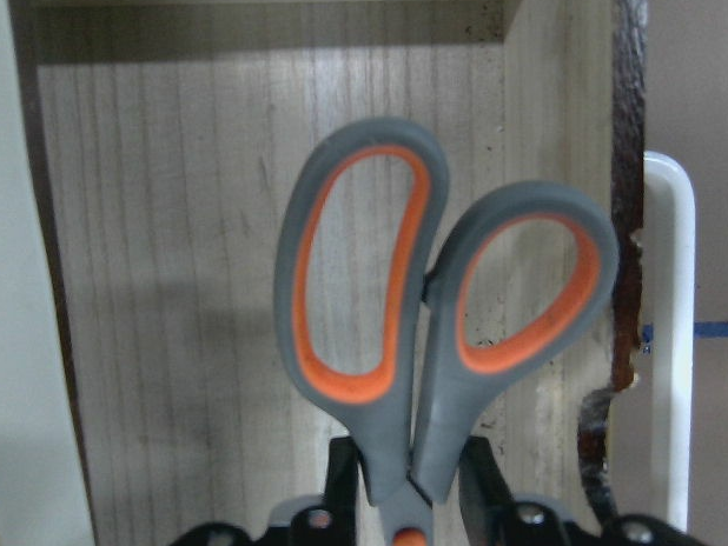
(1) I'd like the distance from the camera to the pale wood floor at 166,287.
Solution: 8.4 in.
(2) please estimate depth for the point at 233,198
Solution: 8.3 in.
(3) Judge whether the point at 297,86 lies more than 5.5 in away from the camera. (Y/N)
Solution: Y.
